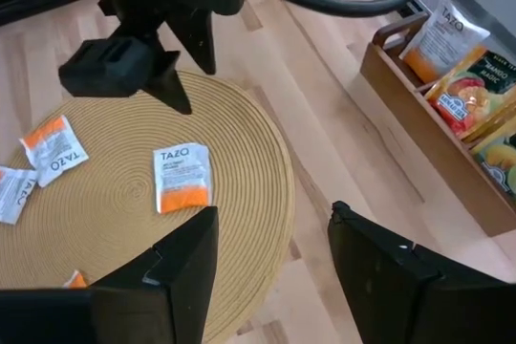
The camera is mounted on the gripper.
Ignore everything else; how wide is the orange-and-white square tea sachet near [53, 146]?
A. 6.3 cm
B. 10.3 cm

A.

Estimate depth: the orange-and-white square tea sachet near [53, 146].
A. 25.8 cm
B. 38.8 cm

B.

